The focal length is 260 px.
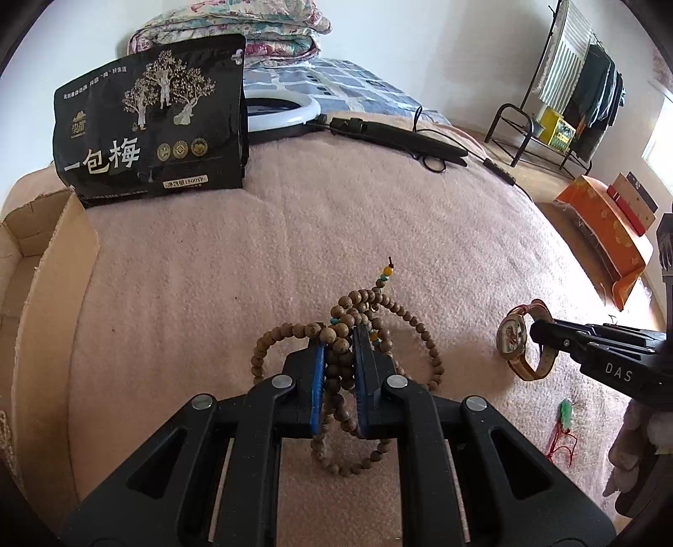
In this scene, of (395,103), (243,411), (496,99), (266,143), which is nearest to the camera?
(243,411)

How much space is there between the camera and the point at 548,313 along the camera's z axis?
148mm

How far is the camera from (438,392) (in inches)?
5.55

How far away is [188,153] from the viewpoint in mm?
190

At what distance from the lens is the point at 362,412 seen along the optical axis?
68 mm

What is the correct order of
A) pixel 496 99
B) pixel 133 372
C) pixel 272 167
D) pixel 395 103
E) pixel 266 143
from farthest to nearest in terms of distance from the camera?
pixel 496 99, pixel 395 103, pixel 266 143, pixel 272 167, pixel 133 372

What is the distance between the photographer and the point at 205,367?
13.0 cm

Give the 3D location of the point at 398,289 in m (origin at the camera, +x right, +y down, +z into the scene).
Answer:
(0.045, 0.018, 0.187)

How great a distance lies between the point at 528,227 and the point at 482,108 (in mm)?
1912

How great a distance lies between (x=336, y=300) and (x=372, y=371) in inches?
3.58

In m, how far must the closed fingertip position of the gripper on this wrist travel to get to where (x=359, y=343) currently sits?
0.029

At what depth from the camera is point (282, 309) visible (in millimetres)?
163

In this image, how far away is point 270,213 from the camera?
0.714 ft

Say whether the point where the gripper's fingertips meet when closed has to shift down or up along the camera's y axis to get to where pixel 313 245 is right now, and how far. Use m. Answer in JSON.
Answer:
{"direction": "up", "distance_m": 0.050}

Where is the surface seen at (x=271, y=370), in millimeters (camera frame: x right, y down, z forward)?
(-38, 61, 137)

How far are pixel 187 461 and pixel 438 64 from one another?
190.9cm

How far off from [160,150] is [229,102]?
79 millimetres

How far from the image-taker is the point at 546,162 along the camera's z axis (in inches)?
68.46

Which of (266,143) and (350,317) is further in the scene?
(266,143)

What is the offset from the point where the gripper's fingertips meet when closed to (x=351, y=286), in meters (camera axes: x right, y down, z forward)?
(0.010, -0.020, 0.052)

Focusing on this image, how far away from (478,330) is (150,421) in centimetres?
23.3

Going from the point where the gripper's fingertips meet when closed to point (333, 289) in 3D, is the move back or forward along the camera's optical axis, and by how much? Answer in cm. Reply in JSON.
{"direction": "forward", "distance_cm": 4.9}

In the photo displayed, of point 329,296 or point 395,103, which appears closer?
point 329,296

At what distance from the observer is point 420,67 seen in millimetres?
1226

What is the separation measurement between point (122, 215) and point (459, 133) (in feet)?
1.991

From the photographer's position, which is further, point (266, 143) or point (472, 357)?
point (266, 143)

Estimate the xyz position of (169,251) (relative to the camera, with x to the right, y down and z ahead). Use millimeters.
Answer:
(-133, -10, 175)
